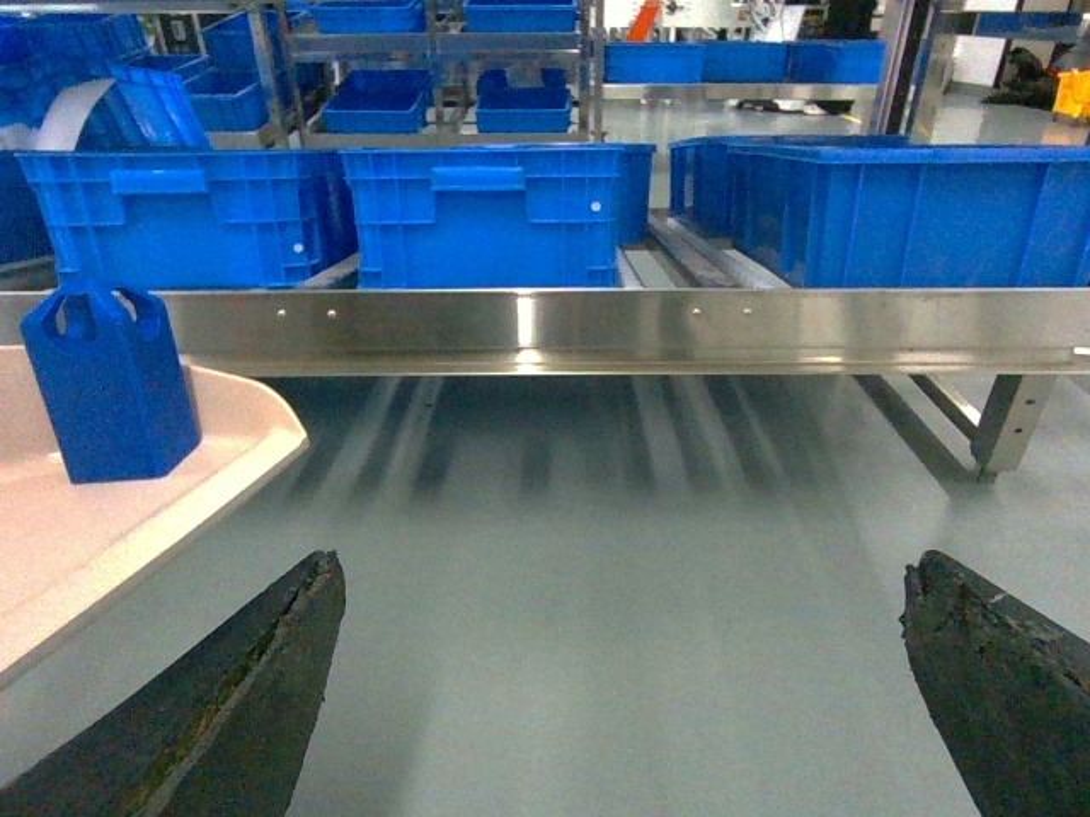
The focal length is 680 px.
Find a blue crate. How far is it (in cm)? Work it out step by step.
Position in the image: (460, 217)
Endpoints: (357, 218), (614, 215)
Apparent size = √((614 - 357)² + (218 - 215)²) = 257 px
Physical size ≈ 28.6 cm
Depth = focal length × physical size / apparent size = 680 × 28.6 / 257 = 75.7 cm
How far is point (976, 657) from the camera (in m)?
0.08
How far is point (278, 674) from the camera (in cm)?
8.0
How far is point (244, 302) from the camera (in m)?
0.70
